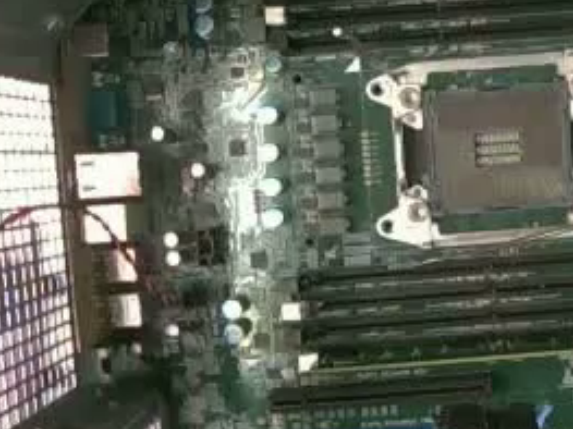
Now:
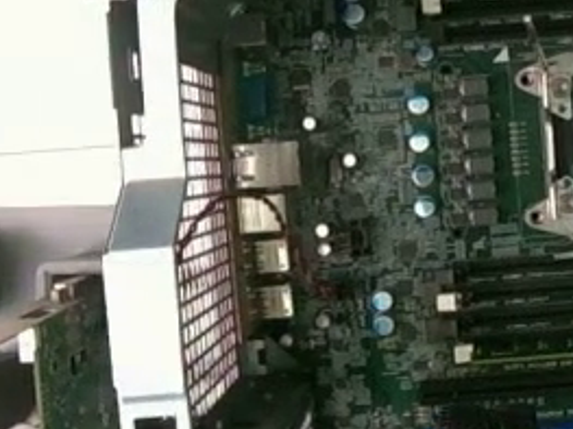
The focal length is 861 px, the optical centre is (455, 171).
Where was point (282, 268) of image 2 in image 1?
[128, 278]
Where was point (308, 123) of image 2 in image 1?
[156, 133]
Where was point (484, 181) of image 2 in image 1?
[334, 191]
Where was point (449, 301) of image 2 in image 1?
[294, 311]
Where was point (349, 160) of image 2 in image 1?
[197, 169]
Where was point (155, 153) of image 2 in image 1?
out of view
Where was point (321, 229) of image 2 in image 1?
[169, 239]
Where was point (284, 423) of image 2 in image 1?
out of view
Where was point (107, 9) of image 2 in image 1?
out of view
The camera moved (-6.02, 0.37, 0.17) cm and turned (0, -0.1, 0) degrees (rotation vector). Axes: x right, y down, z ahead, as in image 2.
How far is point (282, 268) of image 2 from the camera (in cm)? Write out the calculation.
In image 1: (128, 278)
Lens distortion: small
Corrected for the turn = (128, 278) rotated by (0, 0.1, 0) degrees = (130, 278)
Disparity in x = 130 - 282 = -152 px
Pixels from centre = 130 - 455 = -325 px
Depth = (focal length * move right - pixels from centre * move ahead) / disparity = (861 * (-6.02) - (-325) * 0.17) / (-152) = (-5183.22 - (-55.25)) / (-152) = -5127.97 / (-152) = 33.7 cm
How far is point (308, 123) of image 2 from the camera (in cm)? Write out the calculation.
In image 1: (156, 133)
Lens distortion: small
Corrected for the turn = (156, 133) rotated by (0, 0.1, 0) degrees = (158, 133)
Disparity in x = 158 - 308 = -150 px
Pixels from centre = 158 - 455 = -297 px
Depth = (focal length * move right - pixels from centre * move ahead) / disparity = (861 * (-6.02) - (-297) * 0.17) / (-150) = (-5183.22 - (-50.49)) / (-150) = -5132.73 / (-150) = 34.2 cm
